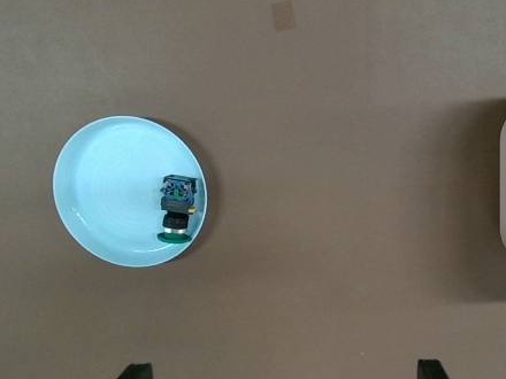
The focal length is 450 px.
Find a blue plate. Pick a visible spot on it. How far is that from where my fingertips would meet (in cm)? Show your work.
Where the fingertips would meet: pixel (288, 369), depth ≈ 16.4 cm
Blue plate: pixel (94, 208), depth ≈ 54.9 cm
Ahead = object depth − fingertip depth = 54.9 − 16.4 = 38.5 cm
Right of the fingertips ≈ -26.4 cm
Down from the fingertips ≈ -5.3 cm
Straight-line distance = √(ahead² + right² + down²) = √(38.5² + (-26.4)² + (-5.3)²) = 47.0 cm
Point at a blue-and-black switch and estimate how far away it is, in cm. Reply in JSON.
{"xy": [177, 206], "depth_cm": 51.9}
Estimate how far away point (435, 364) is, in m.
0.14
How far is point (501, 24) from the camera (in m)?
0.50
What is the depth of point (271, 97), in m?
0.52
